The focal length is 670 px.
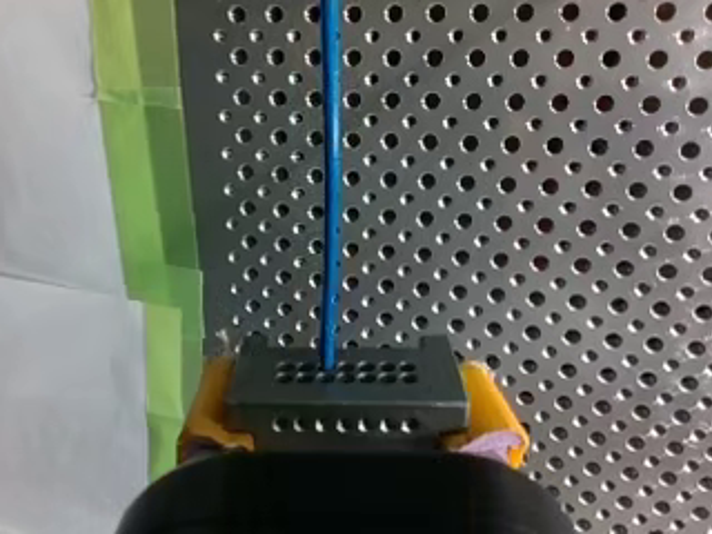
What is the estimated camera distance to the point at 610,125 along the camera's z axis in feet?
1.055

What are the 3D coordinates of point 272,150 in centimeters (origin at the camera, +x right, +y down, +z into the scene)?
(-4.5, -6.3, 36.1)

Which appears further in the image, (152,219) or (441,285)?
(152,219)

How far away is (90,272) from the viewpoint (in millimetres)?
414

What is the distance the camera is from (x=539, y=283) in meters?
0.354

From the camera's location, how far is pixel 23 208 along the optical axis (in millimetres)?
411

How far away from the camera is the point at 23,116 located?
0.388m

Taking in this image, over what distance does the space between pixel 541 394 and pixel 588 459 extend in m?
0.048

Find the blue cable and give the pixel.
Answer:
[330, 167]

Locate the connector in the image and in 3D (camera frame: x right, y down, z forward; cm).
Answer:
(348, 386), at (-0.1, 2.1, 11.5)

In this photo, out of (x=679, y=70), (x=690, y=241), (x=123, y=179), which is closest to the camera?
(x=679, y=70)

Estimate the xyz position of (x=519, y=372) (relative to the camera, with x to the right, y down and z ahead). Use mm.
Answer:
(91, 59, 373)

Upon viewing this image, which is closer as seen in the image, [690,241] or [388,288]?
[690,241]

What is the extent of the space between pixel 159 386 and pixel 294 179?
171 mm

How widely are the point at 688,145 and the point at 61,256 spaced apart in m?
0.356

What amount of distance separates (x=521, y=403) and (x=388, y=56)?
20.3 cm

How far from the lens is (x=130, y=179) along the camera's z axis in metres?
0.385

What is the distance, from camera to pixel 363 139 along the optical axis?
1.144 ft

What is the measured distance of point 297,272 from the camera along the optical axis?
1.255ft
